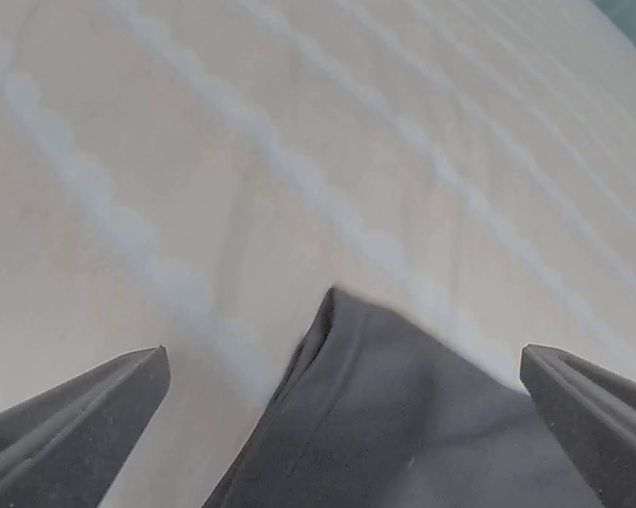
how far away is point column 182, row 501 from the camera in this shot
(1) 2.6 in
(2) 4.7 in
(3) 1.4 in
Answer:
(2)
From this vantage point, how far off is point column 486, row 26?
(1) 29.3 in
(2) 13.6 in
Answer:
(2)
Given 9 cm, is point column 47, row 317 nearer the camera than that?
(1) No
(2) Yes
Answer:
(1)
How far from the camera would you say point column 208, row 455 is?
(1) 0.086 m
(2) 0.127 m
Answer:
(2)
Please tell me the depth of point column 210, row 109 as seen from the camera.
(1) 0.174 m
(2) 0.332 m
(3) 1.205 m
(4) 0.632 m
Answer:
(1)
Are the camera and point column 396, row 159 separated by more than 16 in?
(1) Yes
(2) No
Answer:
(2)
